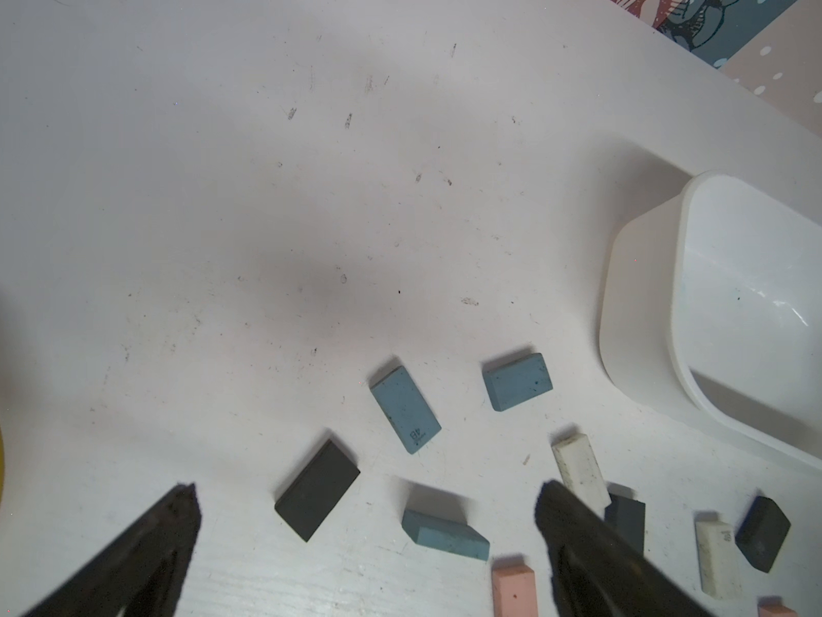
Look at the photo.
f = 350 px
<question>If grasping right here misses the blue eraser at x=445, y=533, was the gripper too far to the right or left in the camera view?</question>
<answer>left</answer>
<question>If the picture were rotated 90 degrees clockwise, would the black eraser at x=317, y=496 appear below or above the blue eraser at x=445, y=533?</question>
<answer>above</answer>
